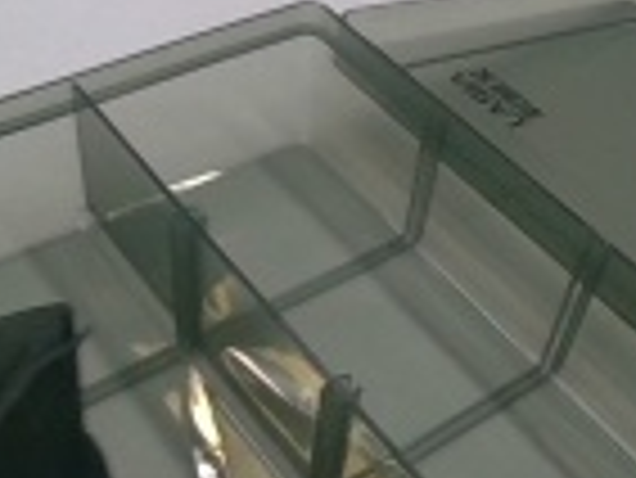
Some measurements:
Q1. In this picture, how far from the camera is the spot at pixel column 548, row 29? Reply in plain English.
A1. I'd estimate 29.5 cm.

Q2. In this picture, how far from the camera is the spot at pixel column 620, row 15? Reply in plain English.
A2. I'd estimate 30.9 cm.

Q3. In this picture, how far from the camera is the spot at pixel column 408, row 137? Reply in plain English.
A3. I'd estimate 23.4 cm.

Q4. In this picture, how far from the camera is the spot at pixel column 286, row 281? Reply in plain English.
A4. I'd estimate 23.0 cm.

Q5. In this picture, how far from the camera is the spot at pixel column 11, row 65? Reply in plain English.
A5. I'd estimate 28.3 cm.

Q6. In this picture, how far from the camera is the spot at pixel column 191, row 466? Reply in plain English.
A6. I'd estimate 19.3 cm.

